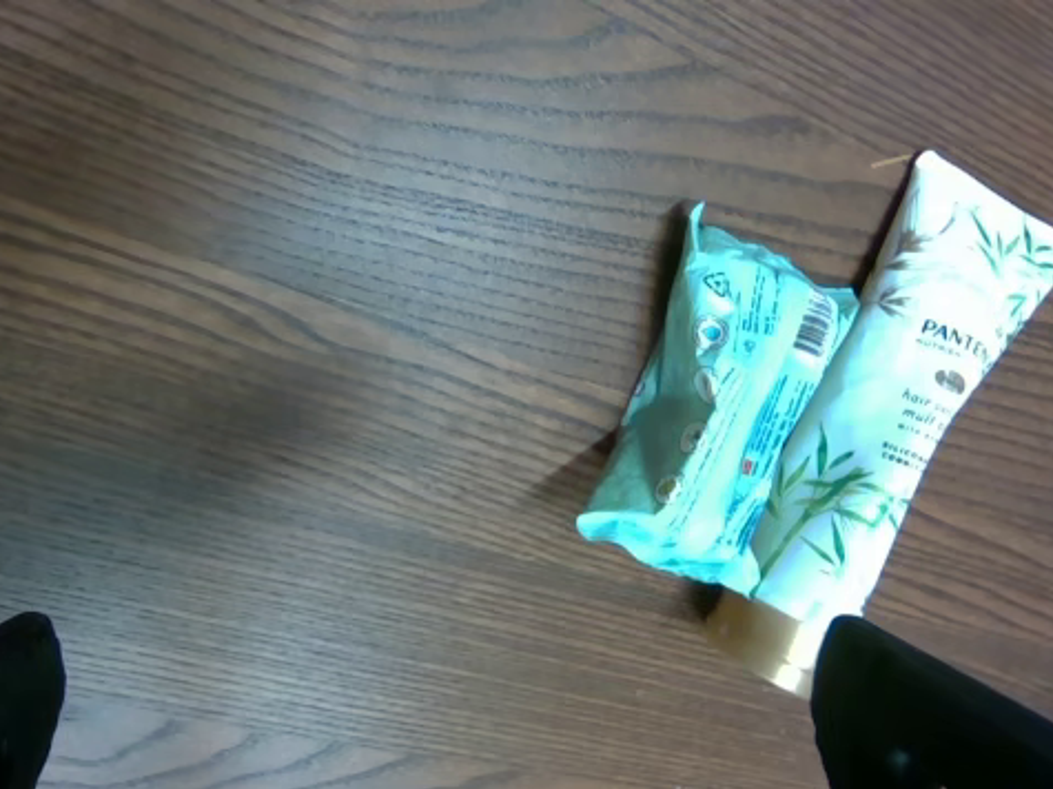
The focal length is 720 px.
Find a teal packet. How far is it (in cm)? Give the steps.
Pixel: (723, 400)
Edges: (661, 568), (775, 254)
Apparent span = √((775 − 661)² + (568 − 254)²) = 334 px
Actual span ≈ 12.1 cm
Distance = focal length × actual span ÷ apparent span = 720 × 12.1 ÷ 334 = 26.1 cm
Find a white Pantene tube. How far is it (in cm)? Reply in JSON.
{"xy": [890, 400], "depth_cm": 26.7}
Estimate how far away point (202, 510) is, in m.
0.25
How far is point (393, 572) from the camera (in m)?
0.27
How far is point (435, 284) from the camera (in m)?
0.25
